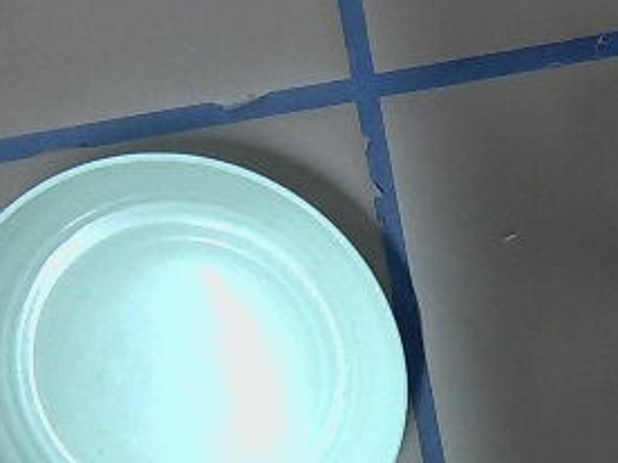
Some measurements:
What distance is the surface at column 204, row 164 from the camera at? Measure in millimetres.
It's about 439 mm away.

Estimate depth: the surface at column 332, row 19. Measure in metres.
That's 0.44 m.

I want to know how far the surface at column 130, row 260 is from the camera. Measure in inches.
The camera is 18 in from the surface at column 130, row 260.

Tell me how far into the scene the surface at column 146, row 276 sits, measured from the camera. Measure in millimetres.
Looks like 466 mm.

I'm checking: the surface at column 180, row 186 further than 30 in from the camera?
no

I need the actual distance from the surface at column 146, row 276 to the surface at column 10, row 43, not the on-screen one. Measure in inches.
I'd say 4 in.

